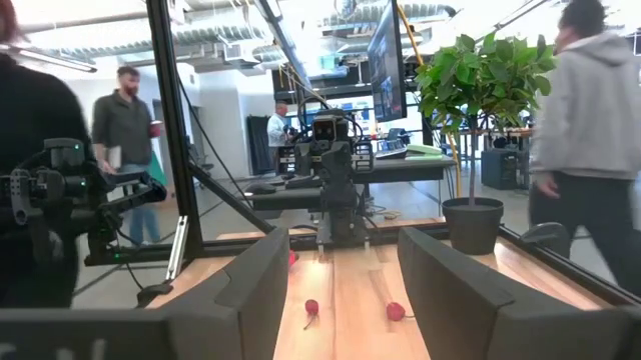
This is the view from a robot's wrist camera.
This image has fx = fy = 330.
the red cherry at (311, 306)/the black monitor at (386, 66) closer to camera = The red cherry
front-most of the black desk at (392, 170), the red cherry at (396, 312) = The red cherry
